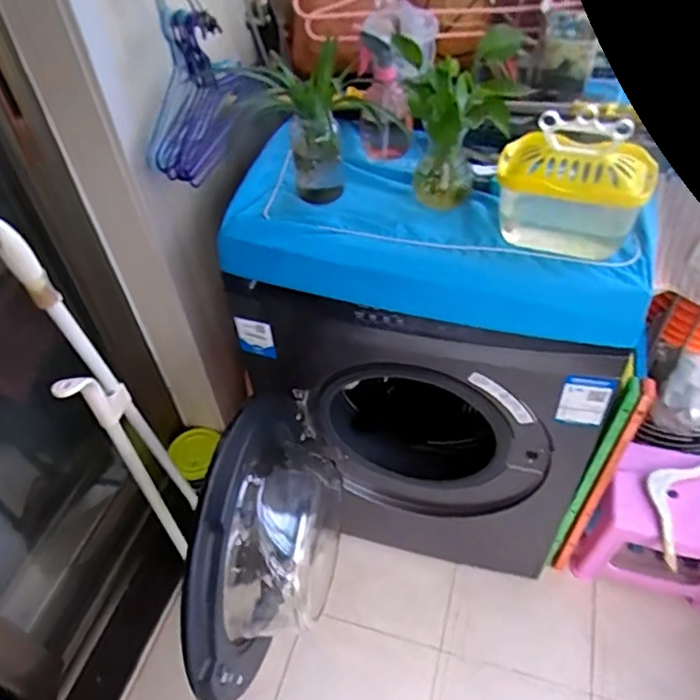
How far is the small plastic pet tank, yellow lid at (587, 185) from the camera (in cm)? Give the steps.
Edge pixels: (497, 178), (658, 178)
Actual size ≈ 20.6 cm
Size in pixels = 658 - 497 = 161 px
Focal length ≈ 600 px
Distance = focal length × actual size / size in pixels = 600 × 20.6 / 161 = 76.8 cm
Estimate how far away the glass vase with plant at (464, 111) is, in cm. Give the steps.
Edge pixels: (520, 29), (426, 205)
Actual size ≈ 28.0 cm
Size in pixels = √((520 - 426)² + (205 - 29)²) = 200 px
Distance = focal length × actual size / size in pixels = 600 × 28.0 / 200 = 84.0 cm
